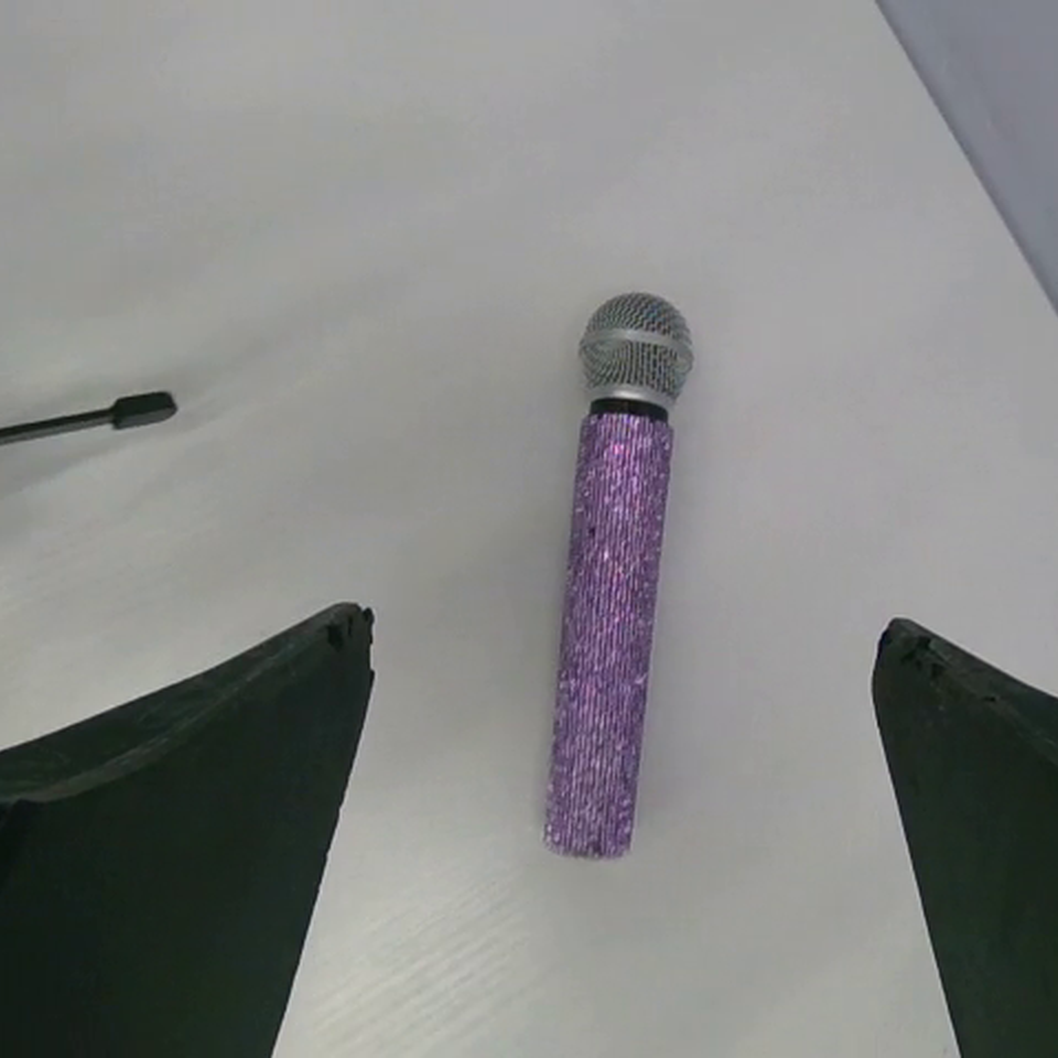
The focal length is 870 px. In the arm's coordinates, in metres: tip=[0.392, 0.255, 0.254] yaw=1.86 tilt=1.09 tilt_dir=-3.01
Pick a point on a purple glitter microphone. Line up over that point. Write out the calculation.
Purple glitter microphone: pixel (638, 358)
Going straight down, the gripper lands at: (475, 669)
Gap right in the picture ≈ 0.057 m
Gap up in the picture ≈ 0.129 m
Picture right, in the arm's axes = (cos(yaw), sin(yaw)) = (cos(1.86), sin(1.86)) = (-0.285, 0.958)
Picture up, in the arm's axes = (-sin(yaw), cos(yaw)) = (-0.958, -0.285)
Move = gap right × picture right + gap up × picture up = 0.057 × (-0.285, 0.958) + 0.129 × (-0.958, -0.285) = (-0.140, 0.018) m
Target = tip + move = (0.392, 0.255) + (-0.140, 0.018) = (0.252, 0.273) m
Distance to move = √((-0.140)² + 0.018²) = 0.141 m
Lined up before the move (within 0.02 m)? 0.141 ≥ 0.02, so no
